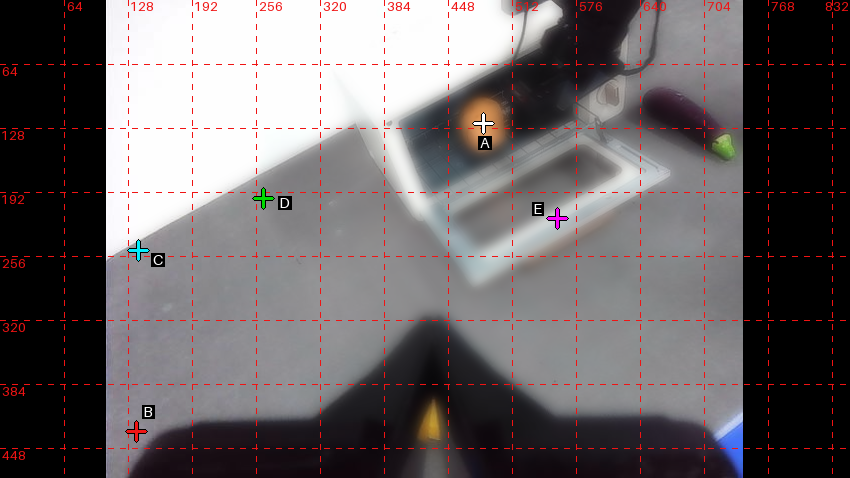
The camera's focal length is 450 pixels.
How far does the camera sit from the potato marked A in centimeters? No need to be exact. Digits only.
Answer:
59
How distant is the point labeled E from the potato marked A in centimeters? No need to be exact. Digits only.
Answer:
16
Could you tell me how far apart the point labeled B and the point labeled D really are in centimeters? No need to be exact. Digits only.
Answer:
41
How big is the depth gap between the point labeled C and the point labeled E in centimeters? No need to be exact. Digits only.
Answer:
26
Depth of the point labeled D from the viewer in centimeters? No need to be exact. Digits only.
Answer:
83
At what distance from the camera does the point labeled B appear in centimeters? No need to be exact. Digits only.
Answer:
58
